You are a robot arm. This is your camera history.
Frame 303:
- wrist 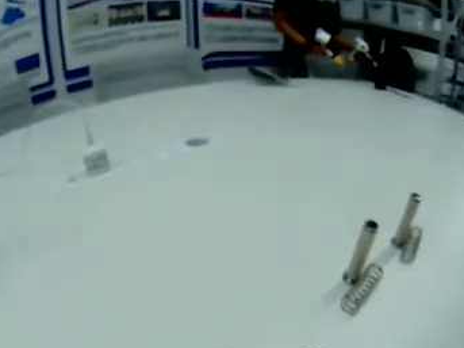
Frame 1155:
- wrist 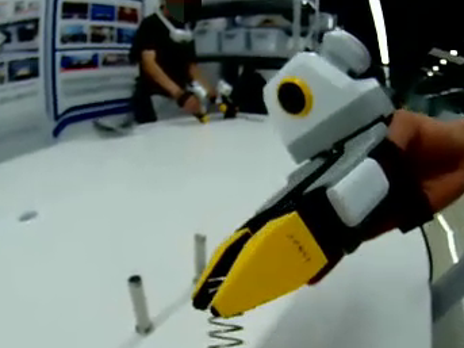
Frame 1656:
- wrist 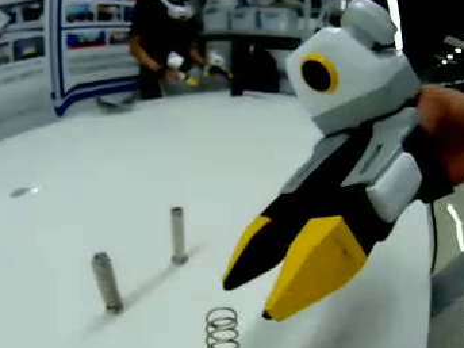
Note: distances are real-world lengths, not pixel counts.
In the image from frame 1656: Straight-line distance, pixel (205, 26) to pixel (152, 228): 2.82 m.
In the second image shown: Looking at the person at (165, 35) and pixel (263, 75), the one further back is pixel (263, 75).
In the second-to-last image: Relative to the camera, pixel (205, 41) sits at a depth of 2.70 m.
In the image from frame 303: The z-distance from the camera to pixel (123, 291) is 0.20 m.
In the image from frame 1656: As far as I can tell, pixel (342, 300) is 0.23 m from the camera.
